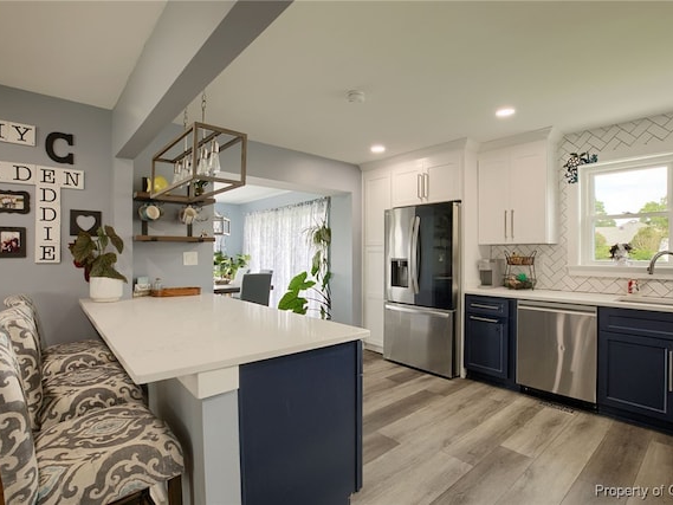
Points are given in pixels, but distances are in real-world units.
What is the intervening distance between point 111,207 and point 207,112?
1.06 metres

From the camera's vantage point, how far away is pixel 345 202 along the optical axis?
458 cm

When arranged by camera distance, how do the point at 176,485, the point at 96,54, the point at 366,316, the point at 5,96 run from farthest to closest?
the point at 366,316 → the point at 5,96 → the point at 96,54 → the point at 176,485

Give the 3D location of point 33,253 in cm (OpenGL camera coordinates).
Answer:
(-212, -1, -252)

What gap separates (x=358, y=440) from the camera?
1599 mm

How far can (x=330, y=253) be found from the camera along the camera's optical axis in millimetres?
4831

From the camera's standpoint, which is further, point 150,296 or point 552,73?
point 150,296

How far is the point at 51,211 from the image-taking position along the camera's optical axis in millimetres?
2570

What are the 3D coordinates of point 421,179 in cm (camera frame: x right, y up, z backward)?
(95, 81, -386)

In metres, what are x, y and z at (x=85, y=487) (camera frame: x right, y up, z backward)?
(-0.73, -0.69, -1.05)

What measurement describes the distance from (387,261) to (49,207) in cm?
306

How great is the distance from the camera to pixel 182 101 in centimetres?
171

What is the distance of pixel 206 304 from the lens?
2422mm

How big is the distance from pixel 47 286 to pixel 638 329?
4253mm

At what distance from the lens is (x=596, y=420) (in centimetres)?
260

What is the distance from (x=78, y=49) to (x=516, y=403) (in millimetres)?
3913

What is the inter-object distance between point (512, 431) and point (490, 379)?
966 mm

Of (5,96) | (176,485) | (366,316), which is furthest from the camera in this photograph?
(366,316)

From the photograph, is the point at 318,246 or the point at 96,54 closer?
the point at 96,54

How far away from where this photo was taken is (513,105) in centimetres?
267

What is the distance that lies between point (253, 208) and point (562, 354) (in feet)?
20.8

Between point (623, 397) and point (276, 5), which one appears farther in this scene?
point (623, 397)

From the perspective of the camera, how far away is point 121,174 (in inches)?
107
